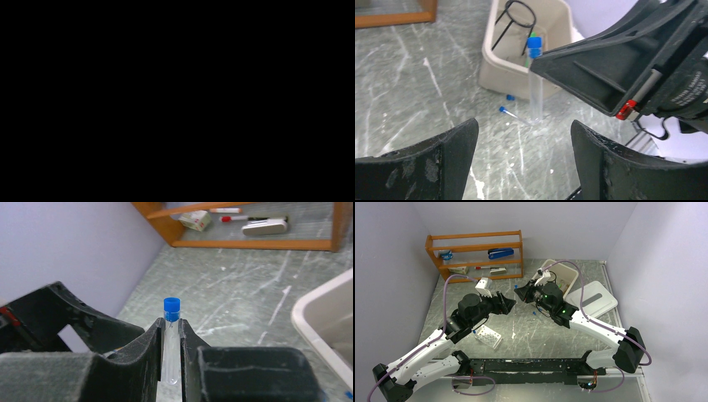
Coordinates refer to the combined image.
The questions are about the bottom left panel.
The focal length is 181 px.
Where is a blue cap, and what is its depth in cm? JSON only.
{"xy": [172, 304], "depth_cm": 13.8}
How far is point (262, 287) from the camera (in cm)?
41.9
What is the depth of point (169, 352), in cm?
15.4
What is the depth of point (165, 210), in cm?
52.2
